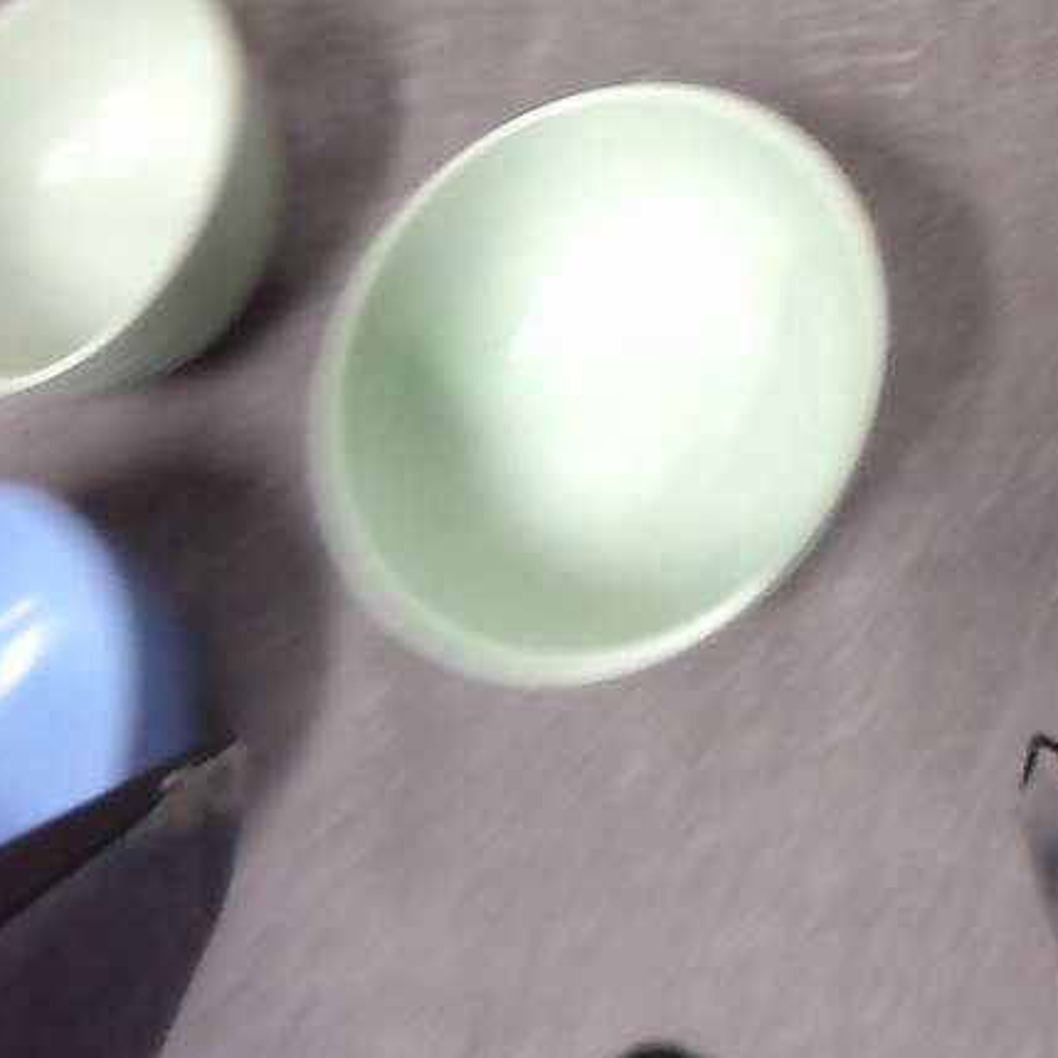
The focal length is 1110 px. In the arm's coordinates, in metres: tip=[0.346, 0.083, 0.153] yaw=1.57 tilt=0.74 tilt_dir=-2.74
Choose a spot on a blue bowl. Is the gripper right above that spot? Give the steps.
Blue bowl: at (16, 664)
Spot straight below the gripper: (837, 829)
Offset right in the picture ≈ -0.256 m
Offset up in the picture ≈ 0.052 m
Picture right, in the arm's axes = (cos(yaw), sin(yaw)) = (cos(1.57), sin(1.57)) = (0.001, 1.000)
Picture up, in the arm's axes = (-sin(yaw), cos(yaw)) = (-1.000, 0.001)
Move = offset right * picture right + offset up * picture up = -0.256 * (0.001, 1.000) + 0.052 * (-1.000, 0.001) = (-0.052, -0.256) m
Goal = tip + move = (0.346, 0.083) + (-0.052, -0.256) = (0.294, -0.173) m
Distance to move = sqrt((-0.052)^2 + (-0.256)^2) = 0.261 m
Lined up (within 0.02 m)? 0.261 >= 0.02, so no
